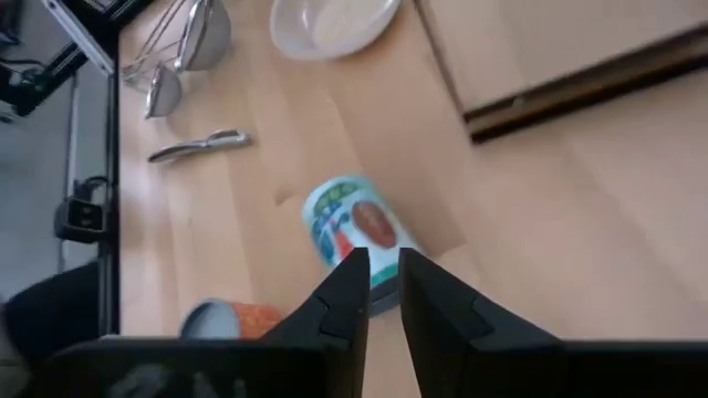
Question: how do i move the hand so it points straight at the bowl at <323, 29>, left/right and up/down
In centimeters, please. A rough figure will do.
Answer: left by 4; up by 9

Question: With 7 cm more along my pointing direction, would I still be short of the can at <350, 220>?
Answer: Yes

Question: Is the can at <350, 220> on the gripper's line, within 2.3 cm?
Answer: No

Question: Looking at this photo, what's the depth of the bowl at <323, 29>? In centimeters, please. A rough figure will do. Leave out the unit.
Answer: 38

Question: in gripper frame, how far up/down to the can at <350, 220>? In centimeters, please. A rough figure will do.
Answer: down by 4

